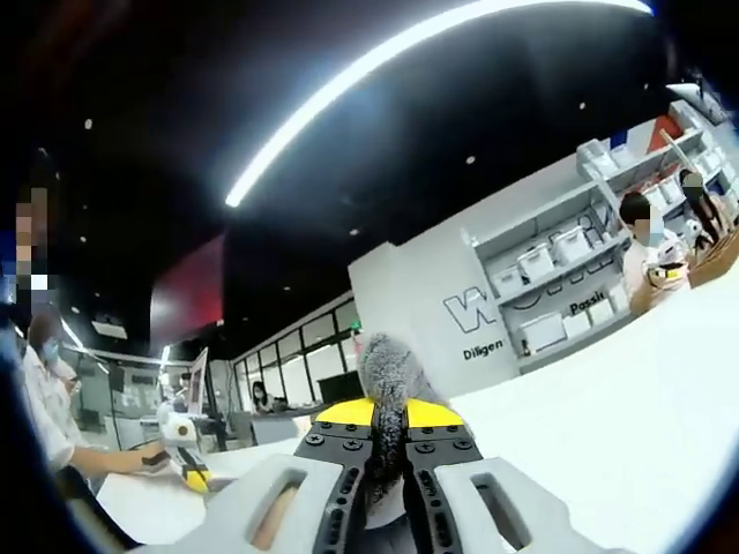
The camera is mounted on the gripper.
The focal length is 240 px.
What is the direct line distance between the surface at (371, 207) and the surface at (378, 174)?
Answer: 0.47 m
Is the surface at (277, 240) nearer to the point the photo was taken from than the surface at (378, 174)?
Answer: No
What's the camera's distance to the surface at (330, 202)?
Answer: 2.47 m
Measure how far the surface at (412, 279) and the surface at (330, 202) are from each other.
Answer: 1.38 m
